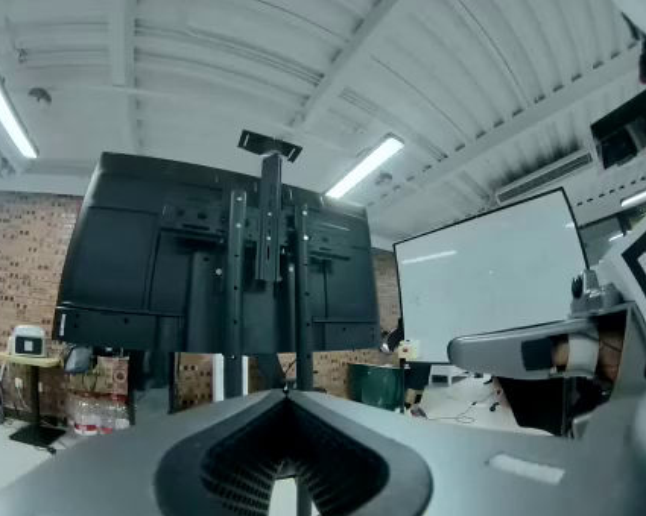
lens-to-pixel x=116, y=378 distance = 118.3cm
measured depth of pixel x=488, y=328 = 118.1cm
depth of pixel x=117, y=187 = 56.1cm
